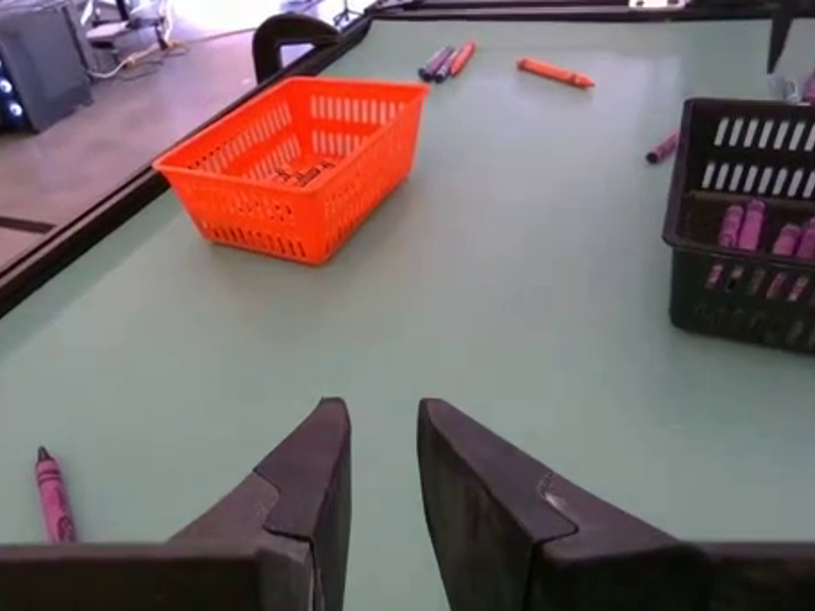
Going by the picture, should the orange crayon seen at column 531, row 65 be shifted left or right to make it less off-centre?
left
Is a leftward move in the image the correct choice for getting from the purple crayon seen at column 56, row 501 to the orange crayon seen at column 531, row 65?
no
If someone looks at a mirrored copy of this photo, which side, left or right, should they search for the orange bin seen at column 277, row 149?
right
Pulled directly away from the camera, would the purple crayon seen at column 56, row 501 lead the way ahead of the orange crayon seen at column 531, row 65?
no
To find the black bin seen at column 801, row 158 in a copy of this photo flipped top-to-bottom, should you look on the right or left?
right
